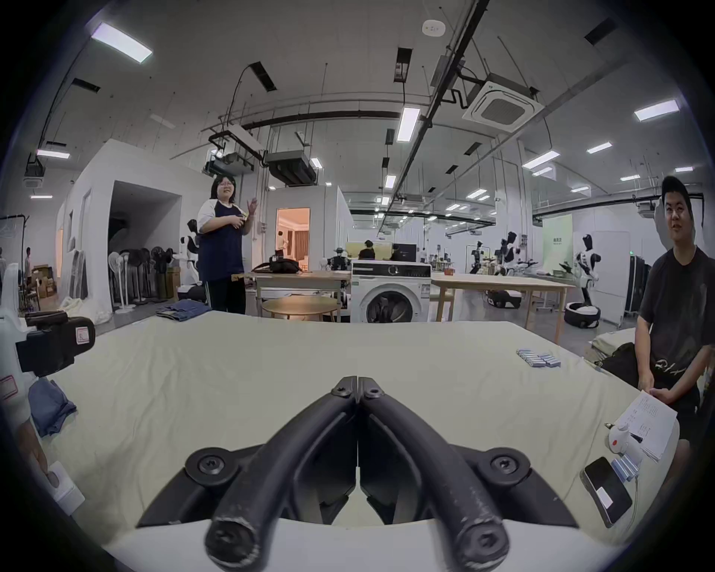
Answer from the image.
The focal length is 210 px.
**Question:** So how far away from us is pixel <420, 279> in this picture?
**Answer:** Estimated at 58.2 in.

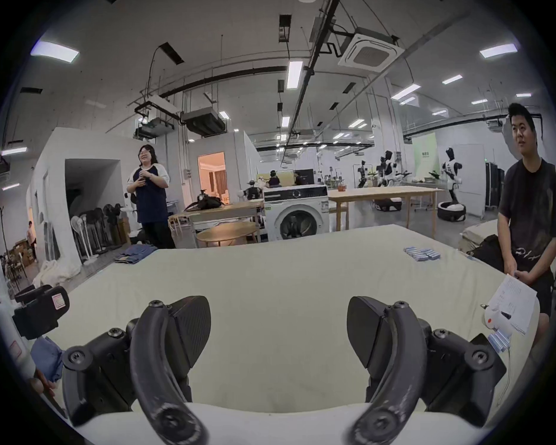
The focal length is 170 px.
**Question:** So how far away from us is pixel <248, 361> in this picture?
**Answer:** Estimated at 10.5 in.

